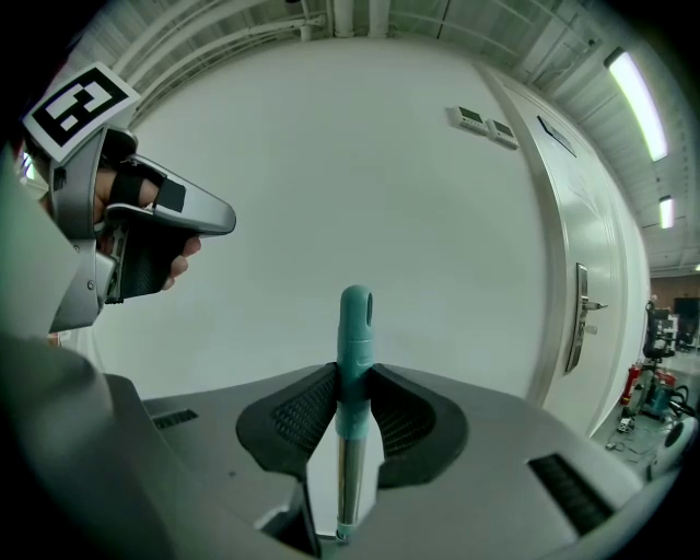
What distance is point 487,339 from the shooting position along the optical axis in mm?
262

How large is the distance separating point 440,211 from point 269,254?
321mm

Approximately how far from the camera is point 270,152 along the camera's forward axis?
28.9 cm

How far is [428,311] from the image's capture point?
0.875 feet

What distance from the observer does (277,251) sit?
0.892 feet

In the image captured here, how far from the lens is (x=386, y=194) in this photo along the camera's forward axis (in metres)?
0.28

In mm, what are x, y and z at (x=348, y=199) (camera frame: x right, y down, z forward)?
(-8, -141, 278)

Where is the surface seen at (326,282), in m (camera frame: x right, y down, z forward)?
(-0.044, 0.007, 0.269)

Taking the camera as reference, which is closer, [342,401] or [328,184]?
[342,401]

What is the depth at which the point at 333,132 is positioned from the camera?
0.29m

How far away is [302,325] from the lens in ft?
0.85

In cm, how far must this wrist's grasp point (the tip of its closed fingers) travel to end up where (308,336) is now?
17.0

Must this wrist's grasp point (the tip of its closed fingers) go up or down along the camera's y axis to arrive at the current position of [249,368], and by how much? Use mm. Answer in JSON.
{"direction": "down", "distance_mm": 112}

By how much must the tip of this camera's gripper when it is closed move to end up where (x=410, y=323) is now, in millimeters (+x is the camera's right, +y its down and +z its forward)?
(104, 22, 158)

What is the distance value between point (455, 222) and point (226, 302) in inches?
18.07

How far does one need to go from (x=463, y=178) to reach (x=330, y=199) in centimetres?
28.2

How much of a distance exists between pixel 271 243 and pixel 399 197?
0.24m

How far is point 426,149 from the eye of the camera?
0.29 meters

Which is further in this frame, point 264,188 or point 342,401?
point 264,188

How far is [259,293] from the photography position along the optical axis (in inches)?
10.55

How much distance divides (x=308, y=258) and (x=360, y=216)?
115mm

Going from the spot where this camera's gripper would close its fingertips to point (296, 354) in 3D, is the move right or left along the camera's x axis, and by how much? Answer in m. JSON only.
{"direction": "left", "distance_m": 0.087}

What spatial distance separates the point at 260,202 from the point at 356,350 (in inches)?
12.57

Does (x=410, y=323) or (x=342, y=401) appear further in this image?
(x=410, y=323)

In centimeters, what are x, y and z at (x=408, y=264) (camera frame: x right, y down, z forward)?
(9.4, -2.5, 27.1)
